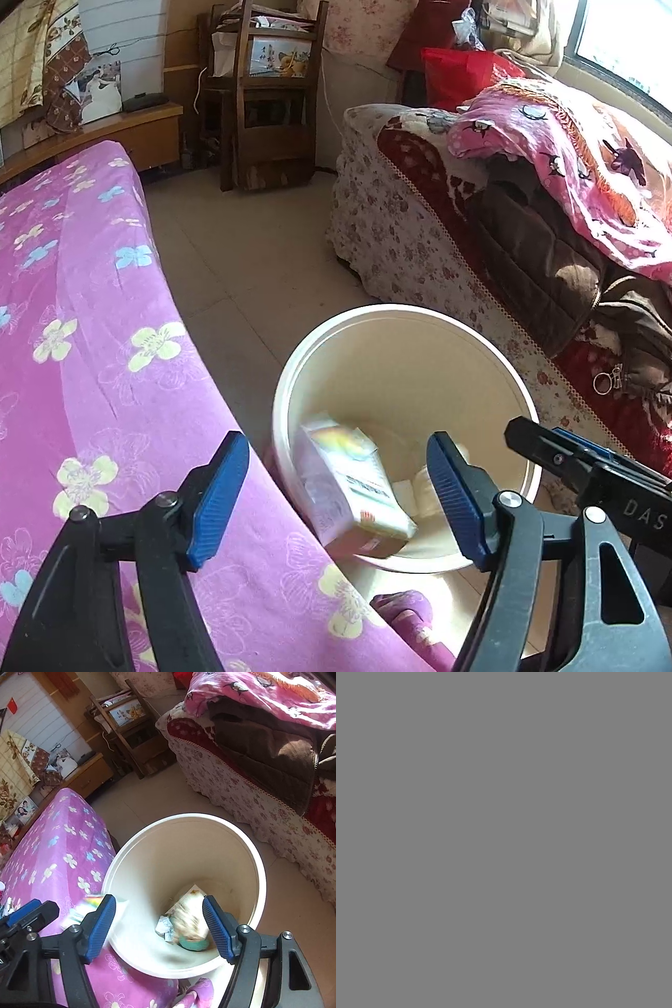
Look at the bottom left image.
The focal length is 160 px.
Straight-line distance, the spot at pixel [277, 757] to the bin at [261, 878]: 9 in.
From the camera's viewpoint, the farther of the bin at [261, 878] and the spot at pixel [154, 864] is the spot at pixel [154, 864].
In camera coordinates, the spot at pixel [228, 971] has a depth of 13 in.
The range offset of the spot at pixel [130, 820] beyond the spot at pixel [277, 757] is 30 in.
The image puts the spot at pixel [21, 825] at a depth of 45 in.
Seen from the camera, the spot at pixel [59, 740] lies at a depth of 42 in.
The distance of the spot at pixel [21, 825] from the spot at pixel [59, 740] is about 38 in.
